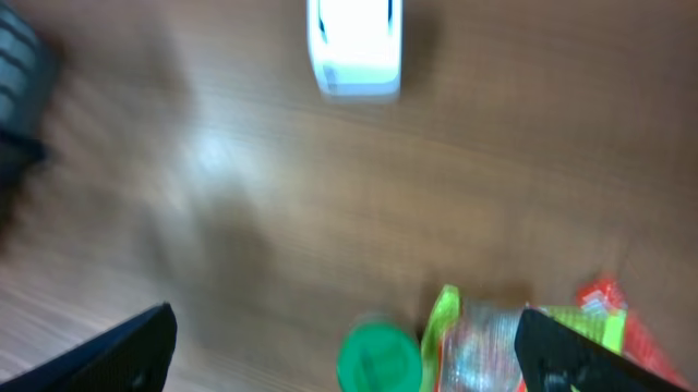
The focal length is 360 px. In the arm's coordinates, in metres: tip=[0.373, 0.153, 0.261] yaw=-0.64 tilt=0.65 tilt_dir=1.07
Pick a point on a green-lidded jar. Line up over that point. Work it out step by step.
Green-lidded jar: pixel (378, 363)
Going straight down, the gripper lands at: (374, 285)
Gap right in the picture ≈ 0.006 m
Gap up in the picture ≈ -0.054 m
Picture right, in the arm's axes = (cos(yaw), sin(yaw)) = (cos(-0.64), sin(-0.64)) = (0.802, -0.597)
Picture up, in the arm's axes = (-sin(yaw), cos(yaw)) = (0.597, 0.802)
Move = gap right × picture right + gap up × picture up = 0.006 × (0.802, -0.597) + (-0.054) × (0.597, 0.802) = (-0.027, -0.047) m
Target = tip + move = (0.373, 0.153) + (-0.027, -0.047) = (0.346, 0.106) m
Length of the move = √((-0.027)² + (-0.047)²) = 0.054 m
Already lined up (within 0.02 m)? 0.054 ≥ 0.02, so no
